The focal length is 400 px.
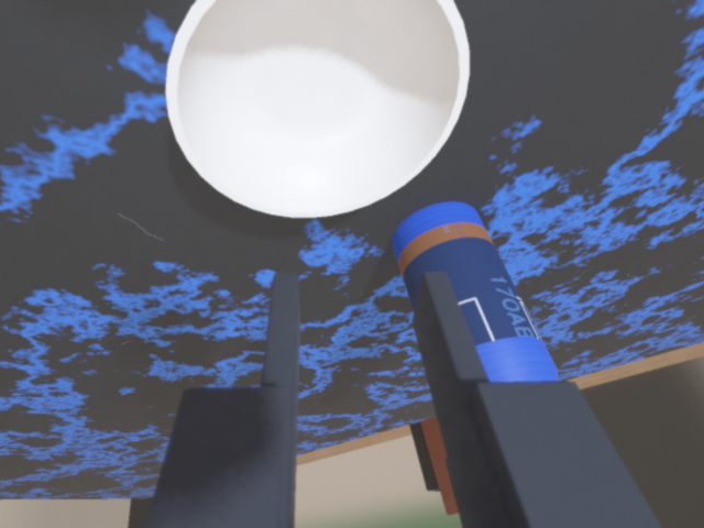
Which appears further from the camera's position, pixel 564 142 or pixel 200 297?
pixel 200 297

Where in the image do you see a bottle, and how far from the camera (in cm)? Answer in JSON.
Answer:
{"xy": [474, 287], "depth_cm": 18.9}

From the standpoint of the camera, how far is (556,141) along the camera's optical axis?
19.9 centimetres

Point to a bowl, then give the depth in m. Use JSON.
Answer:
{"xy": [315, 97], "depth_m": 0.148}

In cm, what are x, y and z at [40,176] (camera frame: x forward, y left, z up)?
(15.4, 12.8, 3.6)

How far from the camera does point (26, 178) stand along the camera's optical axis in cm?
15.4

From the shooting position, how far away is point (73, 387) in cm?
32.0

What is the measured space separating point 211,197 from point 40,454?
19.14 inches

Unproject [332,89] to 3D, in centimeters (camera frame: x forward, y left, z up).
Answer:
(14.7, 0.8, 6.5)

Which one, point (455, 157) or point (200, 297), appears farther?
point (200, 297)

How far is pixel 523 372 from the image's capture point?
6.59 inches

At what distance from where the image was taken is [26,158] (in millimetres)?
147

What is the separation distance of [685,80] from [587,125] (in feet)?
0.131

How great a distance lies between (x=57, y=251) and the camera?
190mm

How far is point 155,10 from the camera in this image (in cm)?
11.7

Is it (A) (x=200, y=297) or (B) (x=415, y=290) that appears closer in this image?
(B) (x=415, y=290)

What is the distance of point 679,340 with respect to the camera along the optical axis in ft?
1.765

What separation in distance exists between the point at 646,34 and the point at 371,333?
0.254 meters

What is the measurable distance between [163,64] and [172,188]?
57 mm
